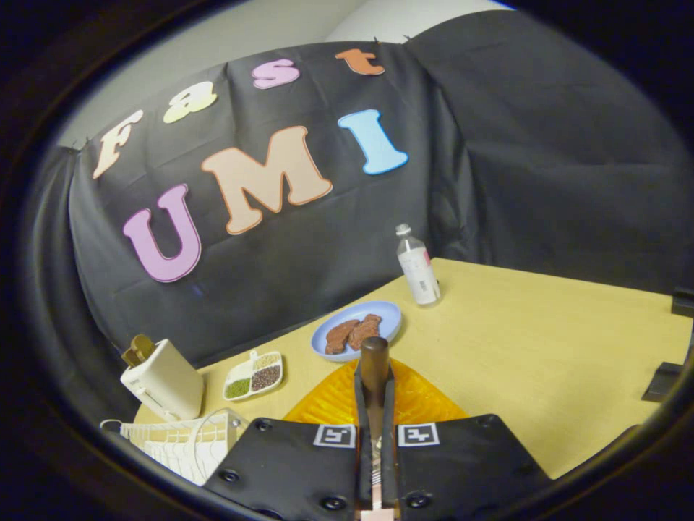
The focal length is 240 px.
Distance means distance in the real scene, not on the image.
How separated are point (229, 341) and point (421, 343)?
662 mm

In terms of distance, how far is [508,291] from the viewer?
0.408 metres

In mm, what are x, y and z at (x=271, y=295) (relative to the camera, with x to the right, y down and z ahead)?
(-253, 130, 750)

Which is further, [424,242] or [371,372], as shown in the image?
[424,242]

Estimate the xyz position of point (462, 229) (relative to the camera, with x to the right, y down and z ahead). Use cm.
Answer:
(47.8, -15.7, 90.1)

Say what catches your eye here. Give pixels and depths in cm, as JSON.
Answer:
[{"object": "orange plate", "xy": [335, 401], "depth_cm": 8.9}, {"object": "table", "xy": [544, 347], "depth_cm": 22.3}, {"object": "brown spoon handle", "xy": [374, 358], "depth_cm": 10.0}]

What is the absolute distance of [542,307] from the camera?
0.994 feet

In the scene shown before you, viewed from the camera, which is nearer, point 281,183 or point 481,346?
point 481,346

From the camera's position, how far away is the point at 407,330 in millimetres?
444

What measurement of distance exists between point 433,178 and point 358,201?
33.9 cm

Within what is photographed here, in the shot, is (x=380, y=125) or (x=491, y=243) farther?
(x=491, y=243)

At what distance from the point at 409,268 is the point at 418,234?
0.393m

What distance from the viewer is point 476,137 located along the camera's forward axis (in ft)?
2.592

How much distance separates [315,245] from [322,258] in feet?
0.181

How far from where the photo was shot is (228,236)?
692 millimetres

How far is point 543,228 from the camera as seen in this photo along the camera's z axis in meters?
0.683

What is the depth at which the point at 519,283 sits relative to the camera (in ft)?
1.373

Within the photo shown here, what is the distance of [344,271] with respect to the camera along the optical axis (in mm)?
810
